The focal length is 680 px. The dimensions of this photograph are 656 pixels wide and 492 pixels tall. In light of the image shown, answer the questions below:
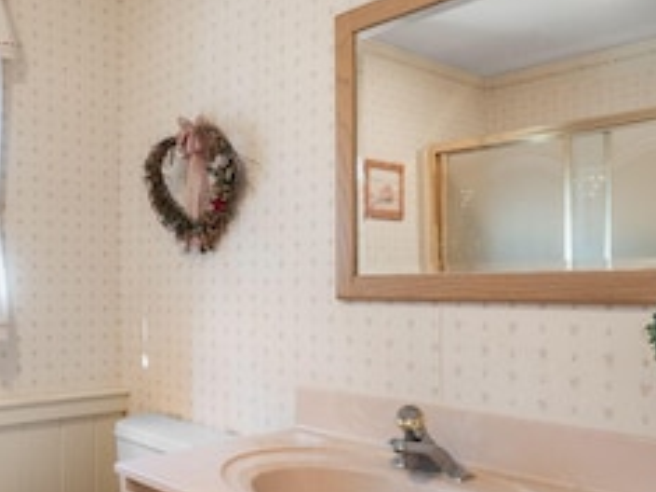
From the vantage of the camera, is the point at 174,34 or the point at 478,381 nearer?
the point at 478,381

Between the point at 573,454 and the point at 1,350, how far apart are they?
1567 mm

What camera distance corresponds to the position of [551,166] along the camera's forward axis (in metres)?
1.47

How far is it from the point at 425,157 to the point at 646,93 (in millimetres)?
415

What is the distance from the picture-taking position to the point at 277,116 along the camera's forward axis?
1890mm

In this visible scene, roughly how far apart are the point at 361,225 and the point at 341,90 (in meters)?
0.33

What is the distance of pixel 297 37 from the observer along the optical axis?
185 centimetres

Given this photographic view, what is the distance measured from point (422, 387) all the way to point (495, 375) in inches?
6.5

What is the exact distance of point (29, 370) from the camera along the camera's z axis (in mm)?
2015

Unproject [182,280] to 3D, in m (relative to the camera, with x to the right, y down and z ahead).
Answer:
(-0.48, 0.11, 2.12)

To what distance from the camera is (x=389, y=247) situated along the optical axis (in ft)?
5.48

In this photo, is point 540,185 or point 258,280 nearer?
point 540,185

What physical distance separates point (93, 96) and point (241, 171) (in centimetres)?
70

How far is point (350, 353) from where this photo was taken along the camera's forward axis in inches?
67.9

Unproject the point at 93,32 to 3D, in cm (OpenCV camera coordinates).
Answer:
(-83, -75, 227)

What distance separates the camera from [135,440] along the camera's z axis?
1.97m

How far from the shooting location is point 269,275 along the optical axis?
190 cm

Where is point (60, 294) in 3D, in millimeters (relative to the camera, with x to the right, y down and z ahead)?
(-907, 162, 2108)

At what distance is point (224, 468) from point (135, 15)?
5.40ft

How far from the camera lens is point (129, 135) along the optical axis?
229 centimetres

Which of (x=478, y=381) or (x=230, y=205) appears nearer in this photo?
(x=478, y=381)
